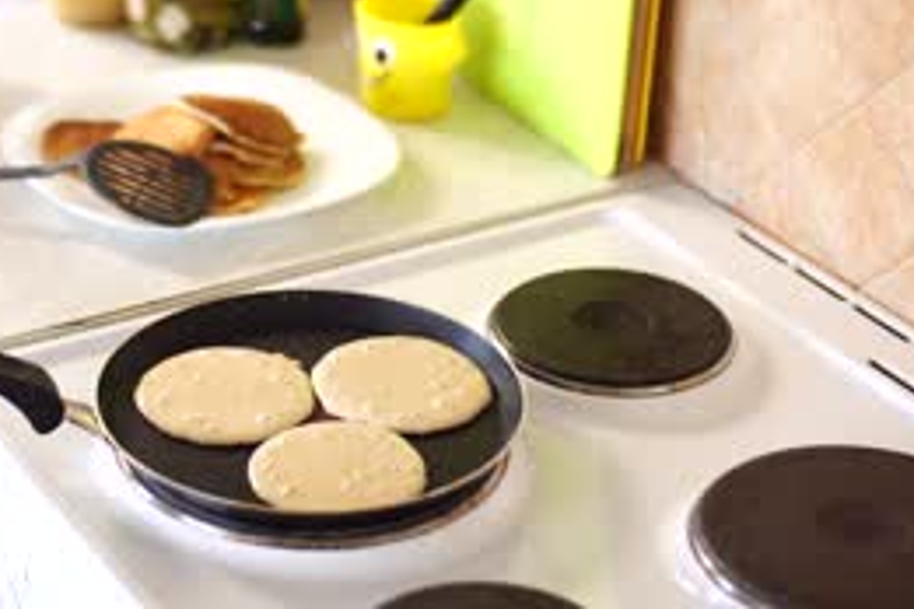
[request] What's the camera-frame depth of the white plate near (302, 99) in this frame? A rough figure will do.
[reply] around 2.4 m
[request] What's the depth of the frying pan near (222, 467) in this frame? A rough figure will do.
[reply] around 2.0 m
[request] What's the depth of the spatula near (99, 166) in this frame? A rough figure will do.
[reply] around 2.3 m
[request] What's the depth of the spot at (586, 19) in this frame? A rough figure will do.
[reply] around 2.3 m
